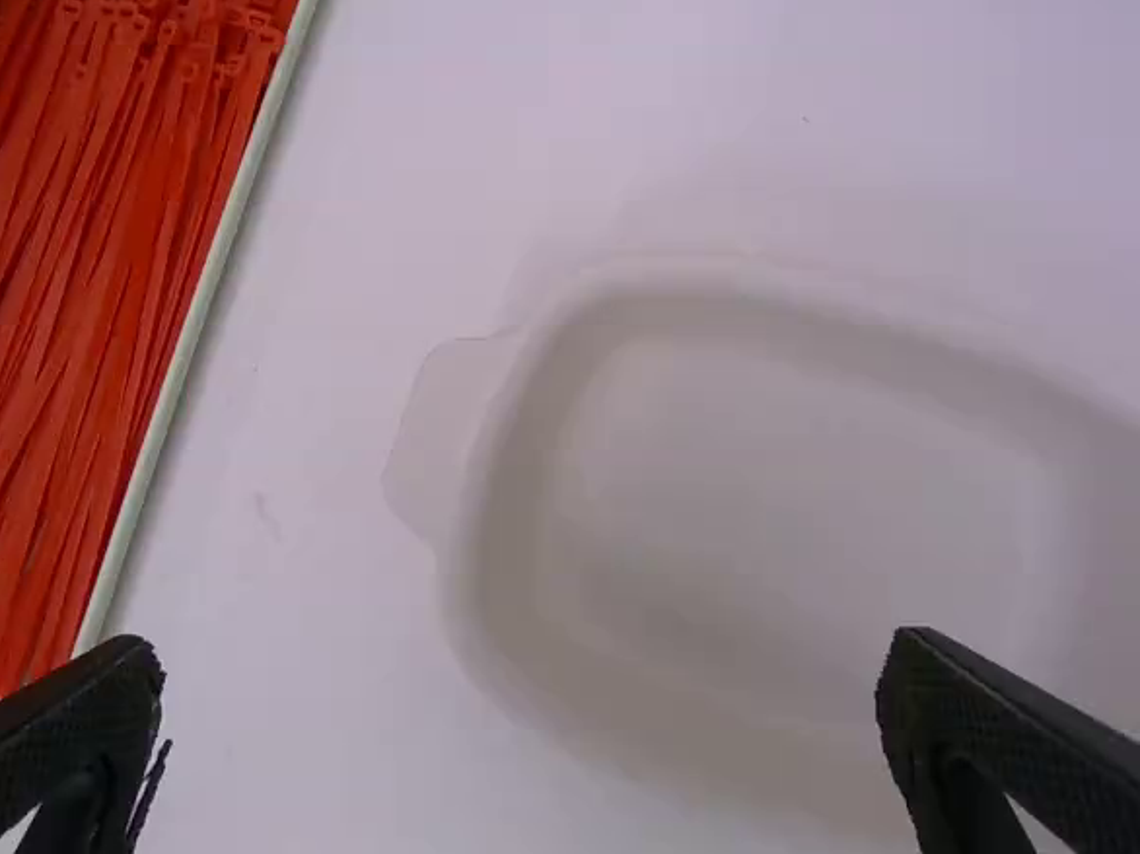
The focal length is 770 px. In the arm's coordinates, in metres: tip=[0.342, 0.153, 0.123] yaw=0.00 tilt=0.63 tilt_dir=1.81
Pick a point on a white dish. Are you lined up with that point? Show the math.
White dish: at (687, 489)
Spot straight below the gripper: (609, 575)
Error right in the image ≈ 0.026 m
Error up in the image ≈ 0.027 m
Image right, in the arm's axes = (cos(yaw), sin(yaw)) = (cos(0.00), sin(0.00)) = (1.000, 0.000)
Image up, in the arm's axes = (-sin(yaw), cos(yaw)) = (0.000, 1.000)
Move = error right * image right + error up * image up = 0.026 * (1.000, 0.000) + 0.027 * (0.000, 1.000) = (0.026, 0.027) m
Goal = tip + move = (0.342, 0.153) + (0.026, 0.027) = (0.368, 0.180) m
Distance to move = sqrt(0.026^2 + 0.027^2) = 0.037 m
Lined up (within 0.02 m)? 0.037 >= 0.02, so no
